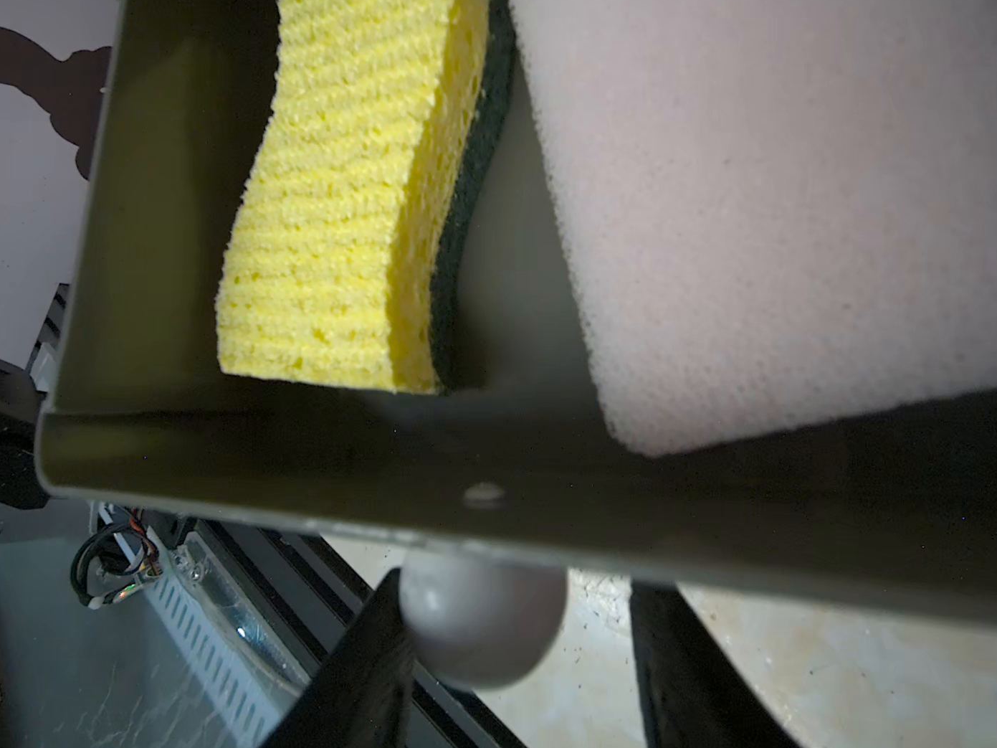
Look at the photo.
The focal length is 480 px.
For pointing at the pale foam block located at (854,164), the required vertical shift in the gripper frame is up.
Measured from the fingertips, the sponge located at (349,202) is 91 mm away.
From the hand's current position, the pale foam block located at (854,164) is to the right.
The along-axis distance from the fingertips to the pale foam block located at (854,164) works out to 18 mm.
